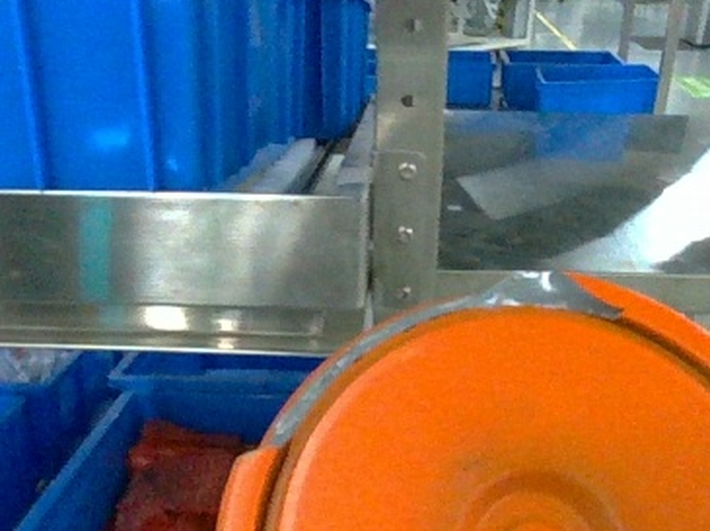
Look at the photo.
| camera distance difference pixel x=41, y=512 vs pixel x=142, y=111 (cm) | 37.3 |
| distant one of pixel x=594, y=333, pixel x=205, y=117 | pixel x=205, y=117 |
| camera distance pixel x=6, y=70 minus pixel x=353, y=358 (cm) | 38.0 |
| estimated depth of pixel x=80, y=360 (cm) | 126.2 |
